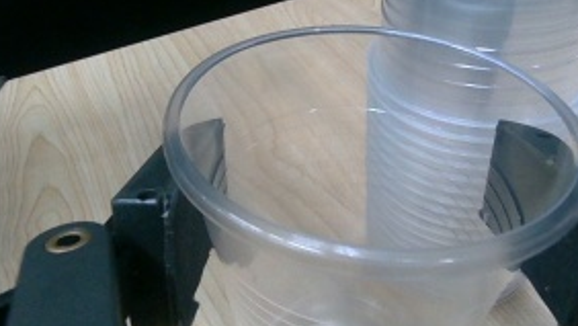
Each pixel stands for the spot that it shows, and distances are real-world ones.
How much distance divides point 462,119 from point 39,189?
232 millimetres

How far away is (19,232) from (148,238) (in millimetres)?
205

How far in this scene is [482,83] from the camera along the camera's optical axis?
3.93 inches

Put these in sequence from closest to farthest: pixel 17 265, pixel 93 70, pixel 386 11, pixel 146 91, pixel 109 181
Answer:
pixel 386 11, pixel 17 265, pixel 109 181, pixel 146 91, pixel 93 70

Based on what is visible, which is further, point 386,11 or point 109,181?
point 109,181

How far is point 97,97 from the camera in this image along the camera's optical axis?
32.2cm

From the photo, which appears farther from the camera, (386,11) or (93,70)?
(93,70)

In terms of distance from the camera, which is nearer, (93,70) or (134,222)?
(134,222)

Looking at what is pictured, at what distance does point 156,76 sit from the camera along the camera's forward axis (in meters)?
0.34

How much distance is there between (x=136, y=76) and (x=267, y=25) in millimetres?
119

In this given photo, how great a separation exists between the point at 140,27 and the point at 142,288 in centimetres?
43.7

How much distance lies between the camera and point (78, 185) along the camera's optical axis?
0.829 ft

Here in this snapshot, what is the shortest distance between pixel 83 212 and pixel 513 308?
8.09 inches

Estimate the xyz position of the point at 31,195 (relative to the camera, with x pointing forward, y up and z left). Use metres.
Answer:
(0.251, -0.018, 0.140)

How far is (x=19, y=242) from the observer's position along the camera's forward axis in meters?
0.23

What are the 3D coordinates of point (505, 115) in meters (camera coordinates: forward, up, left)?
(0.098, 0.011, -0.049)

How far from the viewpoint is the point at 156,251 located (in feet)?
0.21

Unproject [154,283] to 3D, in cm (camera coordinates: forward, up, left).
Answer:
(6.6, -1.7, 1.9)

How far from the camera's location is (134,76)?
33.9 centimetres

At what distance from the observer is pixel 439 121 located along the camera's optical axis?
0.387 feet

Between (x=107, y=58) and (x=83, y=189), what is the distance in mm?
158

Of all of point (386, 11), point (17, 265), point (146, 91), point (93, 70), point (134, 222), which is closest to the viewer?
point (134, 222)

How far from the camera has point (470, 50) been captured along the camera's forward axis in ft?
0.35
